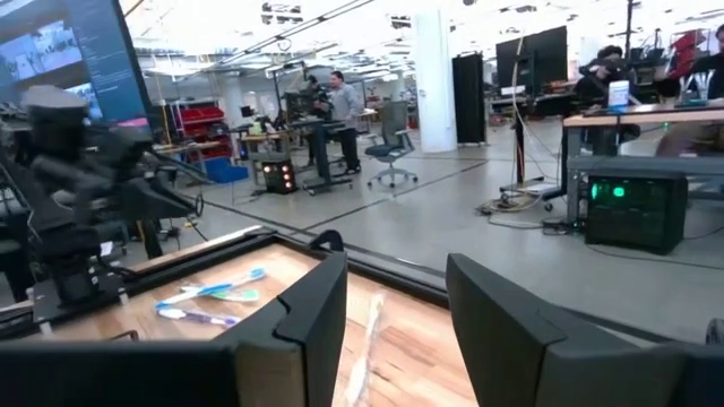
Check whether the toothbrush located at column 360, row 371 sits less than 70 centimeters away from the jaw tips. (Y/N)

Y.

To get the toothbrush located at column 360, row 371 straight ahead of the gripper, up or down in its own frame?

Down.

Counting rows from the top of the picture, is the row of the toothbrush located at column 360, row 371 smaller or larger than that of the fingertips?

Larger.

